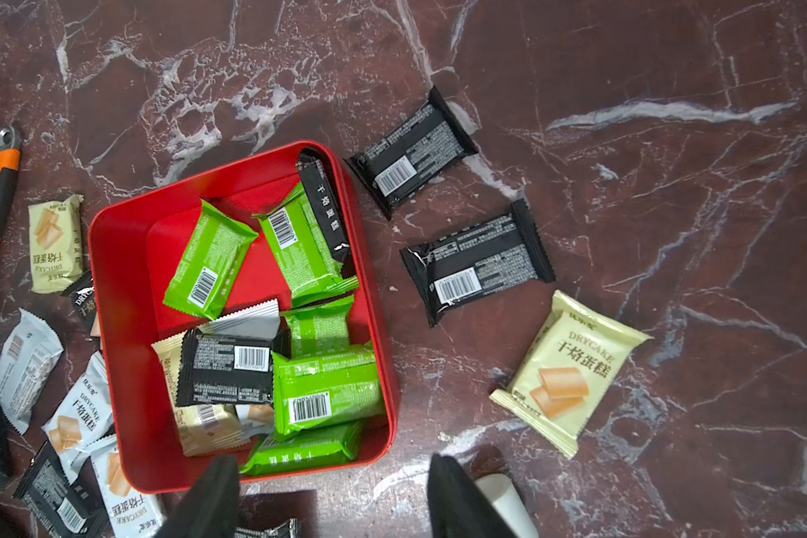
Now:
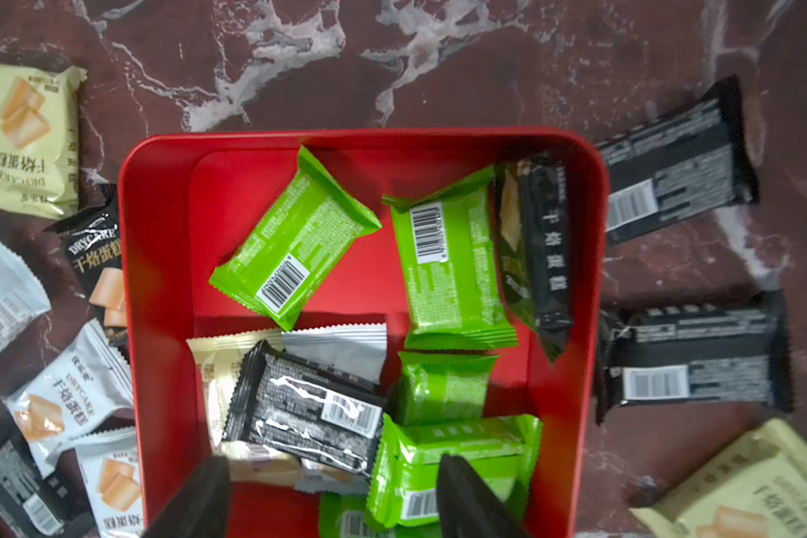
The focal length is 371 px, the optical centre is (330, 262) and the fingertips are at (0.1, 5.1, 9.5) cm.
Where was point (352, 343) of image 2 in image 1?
[257, 318]
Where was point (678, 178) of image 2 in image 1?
[422, 150]
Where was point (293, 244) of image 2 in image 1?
[206, 260]
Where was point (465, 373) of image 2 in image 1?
[326, 315]
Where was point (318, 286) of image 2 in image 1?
[230, 285]
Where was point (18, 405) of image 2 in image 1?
[51, 426]
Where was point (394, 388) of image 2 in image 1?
[282, 338]
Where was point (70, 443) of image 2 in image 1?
[86, 450]
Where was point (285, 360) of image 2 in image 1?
[207, 336]
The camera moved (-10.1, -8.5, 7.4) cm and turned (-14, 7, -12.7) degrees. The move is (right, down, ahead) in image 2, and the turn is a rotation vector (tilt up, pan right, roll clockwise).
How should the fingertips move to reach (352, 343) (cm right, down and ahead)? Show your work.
Same point in image 1: (257, 318)
Lens distortion: small
Without the rotation = (257, 318) rotated by (14, -7, 12.7) degrees = (208, 205)
Shift in x = 208 - 352 = -144 px
Pixels from centre = 208 - 330 = -122 px
Depth = (focal length * move right - pixels from centre * move ahead) / shift = (371 * (-10.1) - (-122) * 7.4) / (-144) = (-3747.1 - (-902.8)) / (-144) = -2844.3 / (-144) = 19.8 cm
Right of the camera: about 1.2 cm
Down from the camera: about 4.0 cm
Offset = (right, down, depth) - fingertips = (1.2, 4.0, 19.8) - (0.1, 5.1, 9.5) = (1.1, -1.1, 10.3) cm
Between the fingers? no
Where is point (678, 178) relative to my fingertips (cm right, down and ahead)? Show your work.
Same point in image 1: (422, 150)
Lens distortion: small
Without the rotation = (422, 150) rotated by (14, -7, 12.7) degrees = (417, 67)
Shift in x = 417 - 678 = -261 px
Pixels from centre = 417 - 330 = 87 px
Depth = (focal length * move right - pixels from centre * move ahead) / shift = (371 * (-10.1) - 87 * 7.4) / (-261) = (-3747.1 - 643.8) / (-261) = -4390.9 / (-261) = 16.8 cm
Right of the camera: about 15.8 cm
Down from the camera: about -3.5 cm
Offset = (right, down, depth) - fingertips = (15.8, -3.5, 16.8) - (0.1, 5.1, 9.5) = (15.7, -8.6, 7.3) cm
Between the fingers? no
